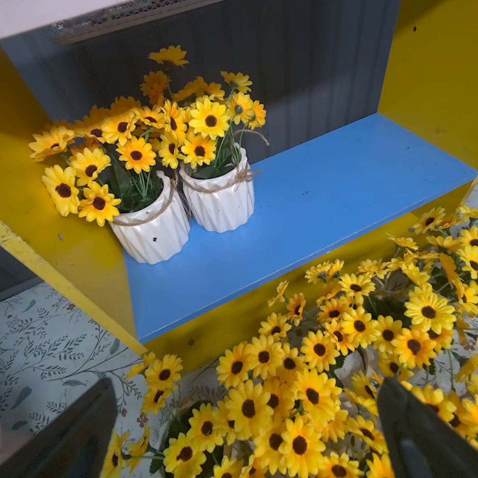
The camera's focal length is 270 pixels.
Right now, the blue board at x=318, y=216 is 289 millimeters from the gripper tips.
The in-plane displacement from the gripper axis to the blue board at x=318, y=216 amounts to 97 millimeters right and 48 millimeters down.
